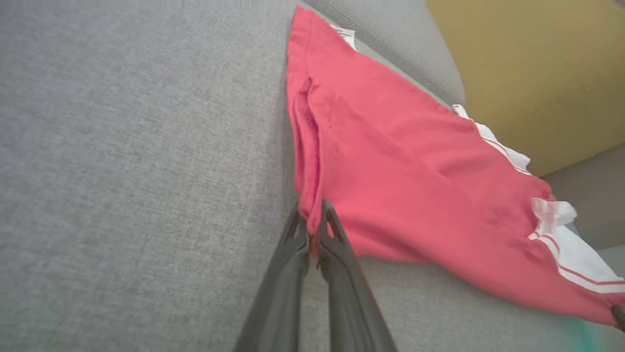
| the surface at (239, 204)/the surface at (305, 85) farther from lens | the surface at (305, 85) |
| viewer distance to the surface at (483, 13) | 71.6 cm |
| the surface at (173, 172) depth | 10.5 cm |
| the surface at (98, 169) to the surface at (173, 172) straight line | 2.7 cm |
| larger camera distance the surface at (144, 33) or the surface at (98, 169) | the surface at (144, 33) |
